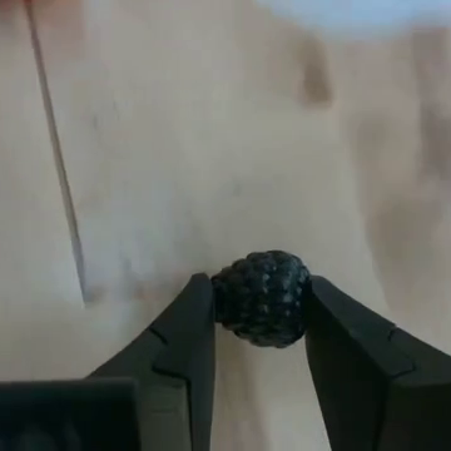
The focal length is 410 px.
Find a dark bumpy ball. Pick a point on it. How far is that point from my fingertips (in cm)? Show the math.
Where the fingertips would meet: pixel (270, 294), depth ≈ 10.9 cm
Dark bumpy ball: pixel (261, 287), depth ≈ 9.7 cm
Ahead = object depth − fingertip depth = 9.7 − 10.9 = -1.2 cm
Right of the fingertips ≈ -0.3 cm
Down from the fingertips ≈ -0.4 cm
Total distance = √(ahead² + right² + down²) = √((-1.2)² + (-0.3)² + (-0.4)²) = 1.3 cm
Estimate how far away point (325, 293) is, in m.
0.09
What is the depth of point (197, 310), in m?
0.08
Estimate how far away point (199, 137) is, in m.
0.12
